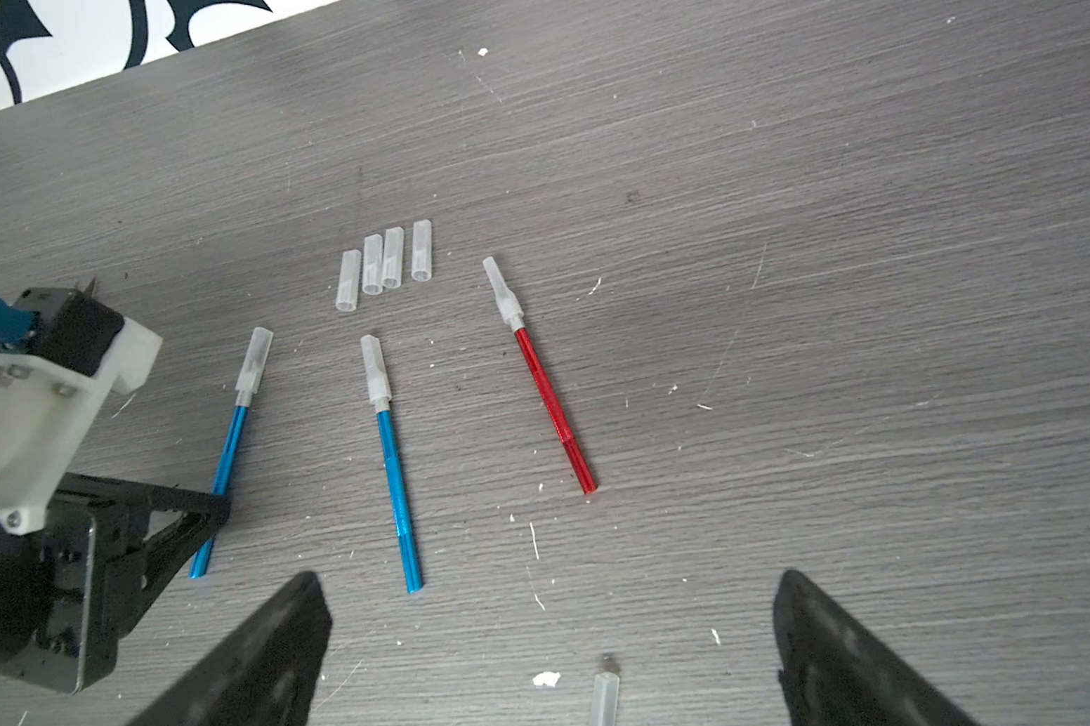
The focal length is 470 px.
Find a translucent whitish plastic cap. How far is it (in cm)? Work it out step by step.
Position in the image: (372, 286)
Edge pixels: (371, 294), (373, 234)
Apparent span = √((373 − 371)² + (294 − 234)²) = 60 px
True span ≈ 4.3 cm
Depth = focal length × true span ÷ apparent span = 470 × 4.3 ÷ 60 = 33.7 cm
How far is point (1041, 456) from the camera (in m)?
0.211
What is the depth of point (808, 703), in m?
0.083
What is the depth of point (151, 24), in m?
0.485
